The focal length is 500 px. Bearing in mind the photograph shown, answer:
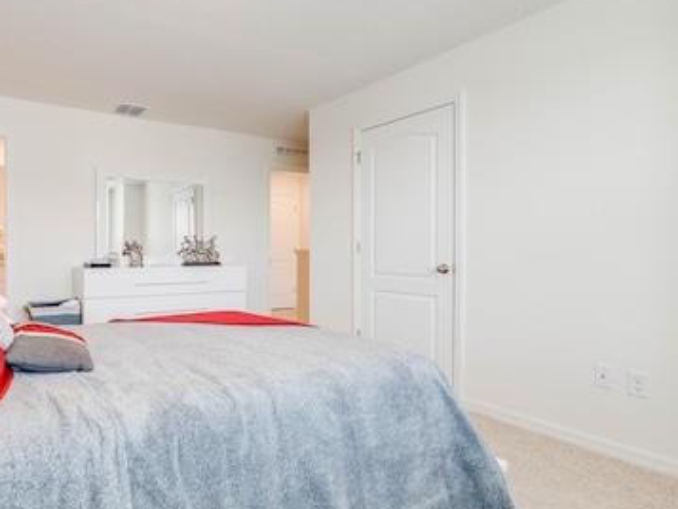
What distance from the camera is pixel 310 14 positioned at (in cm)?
270

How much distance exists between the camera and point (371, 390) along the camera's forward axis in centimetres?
157

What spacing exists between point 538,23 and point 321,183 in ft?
6.69

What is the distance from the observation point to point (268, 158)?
5.36 metres

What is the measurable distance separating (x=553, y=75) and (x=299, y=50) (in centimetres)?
148

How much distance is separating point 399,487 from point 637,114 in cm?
208

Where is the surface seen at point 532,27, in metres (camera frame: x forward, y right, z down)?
(2.90, 1.05, -1.26)

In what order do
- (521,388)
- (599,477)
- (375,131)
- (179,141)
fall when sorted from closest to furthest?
(599,477) < (521,388) < (375,131) < (179,141)

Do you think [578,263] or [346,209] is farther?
[346,209]

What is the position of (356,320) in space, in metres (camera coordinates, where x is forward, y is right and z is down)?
(4.01, 0.11, 0.53)

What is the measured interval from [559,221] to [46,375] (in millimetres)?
2527

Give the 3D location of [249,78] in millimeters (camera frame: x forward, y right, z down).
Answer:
(3604, -679, -1293)

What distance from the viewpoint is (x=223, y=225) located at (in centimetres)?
501

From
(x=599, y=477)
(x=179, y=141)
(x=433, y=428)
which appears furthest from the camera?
(x=179, y=141)

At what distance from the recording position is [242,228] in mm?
5139

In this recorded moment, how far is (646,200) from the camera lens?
2492mm

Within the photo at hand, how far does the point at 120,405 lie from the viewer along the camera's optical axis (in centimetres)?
117

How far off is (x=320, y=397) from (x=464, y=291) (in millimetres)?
1988

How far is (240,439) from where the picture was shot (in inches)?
49.0

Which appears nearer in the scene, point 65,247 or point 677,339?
point 677,339

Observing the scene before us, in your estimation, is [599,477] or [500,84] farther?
[500,84]

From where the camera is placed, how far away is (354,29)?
2922 mm

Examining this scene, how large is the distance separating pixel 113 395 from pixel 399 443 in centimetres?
88
